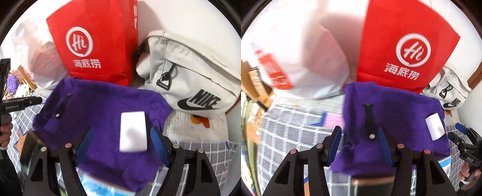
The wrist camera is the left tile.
For this image, determine the depth of the strap at pixel [62, 105]. Looks like 25.3 cm.
Does a 2 cm opening suffice to grasp the white sponge at pixel [133, 130] across its width? Return a boolean. false
Which has the larger depth value, the orange toy at pixel [200, 120] or the white sponge at pixel [133, 130]? Farther: the orange toy
